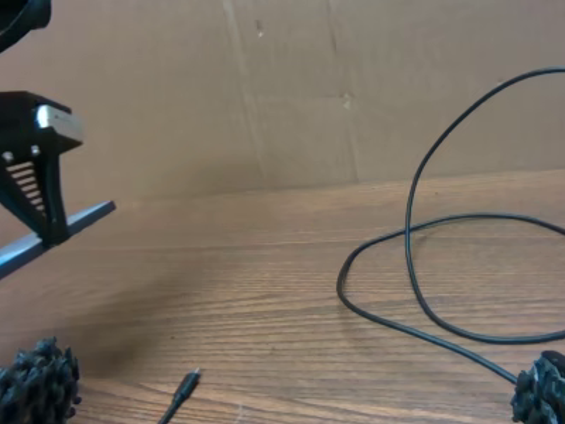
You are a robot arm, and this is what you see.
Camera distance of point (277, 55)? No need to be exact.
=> The camera is 62 cm from point (277, 55).
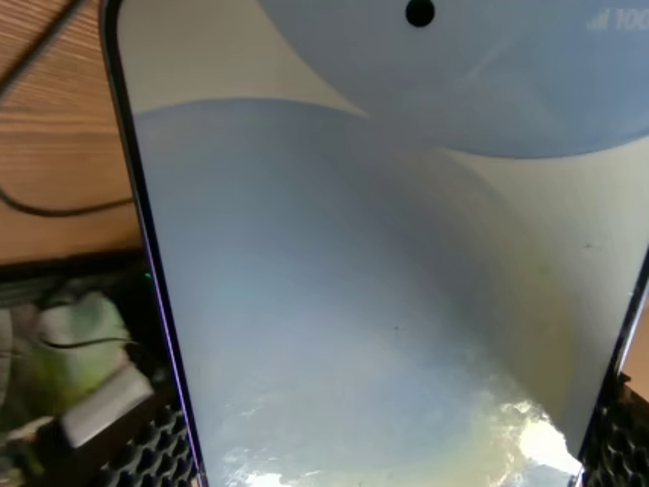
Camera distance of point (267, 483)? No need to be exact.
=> The camera is 10 cm from point (267, 483).
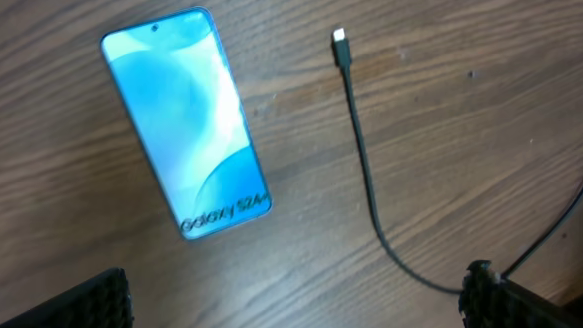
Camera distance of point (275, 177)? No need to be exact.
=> The camera is 27 cm from point (275, 177).
